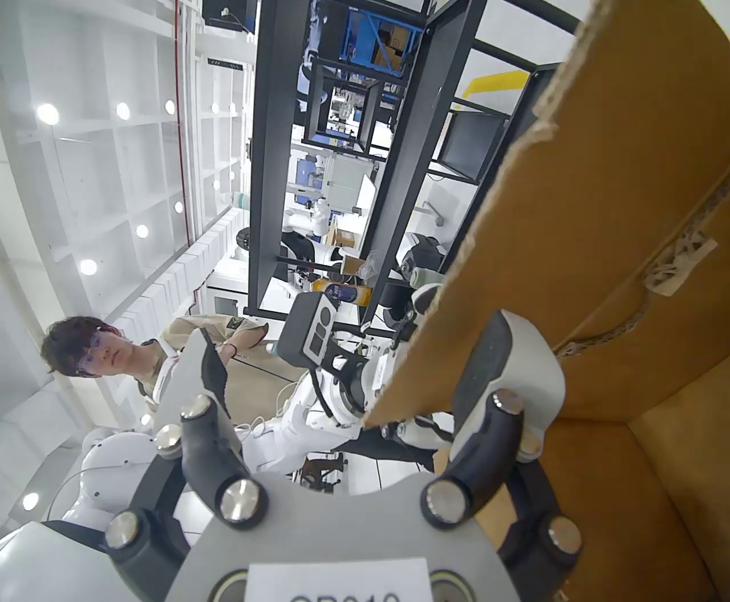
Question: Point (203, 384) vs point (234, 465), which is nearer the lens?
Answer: Point (234, 465).

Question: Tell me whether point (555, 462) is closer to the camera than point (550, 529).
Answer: No.

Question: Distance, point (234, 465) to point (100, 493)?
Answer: 49.3 centimeters.

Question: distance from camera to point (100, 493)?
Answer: 35.5 centimeters.

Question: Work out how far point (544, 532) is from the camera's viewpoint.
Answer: 6.1 centimeters.

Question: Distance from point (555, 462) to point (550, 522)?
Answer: 18.9 centimeters.

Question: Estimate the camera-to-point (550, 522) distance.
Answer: 6.2 centimeters.

